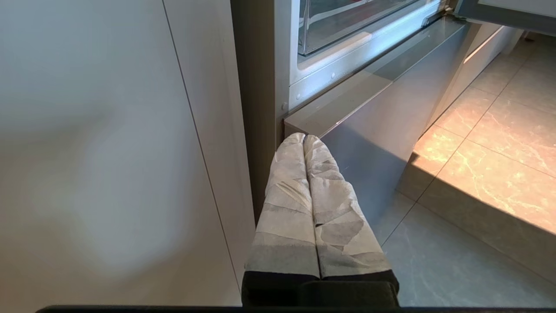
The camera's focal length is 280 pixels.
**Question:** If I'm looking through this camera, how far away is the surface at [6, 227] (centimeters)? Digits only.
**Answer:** 20.0

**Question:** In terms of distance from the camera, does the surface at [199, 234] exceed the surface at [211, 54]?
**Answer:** yes

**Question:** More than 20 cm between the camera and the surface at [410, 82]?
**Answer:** yes

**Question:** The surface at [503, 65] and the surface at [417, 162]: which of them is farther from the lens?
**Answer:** surface at [503, 65]

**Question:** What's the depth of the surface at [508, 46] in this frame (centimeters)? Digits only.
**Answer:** 227.4

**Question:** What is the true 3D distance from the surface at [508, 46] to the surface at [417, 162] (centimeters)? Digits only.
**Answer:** 172.2

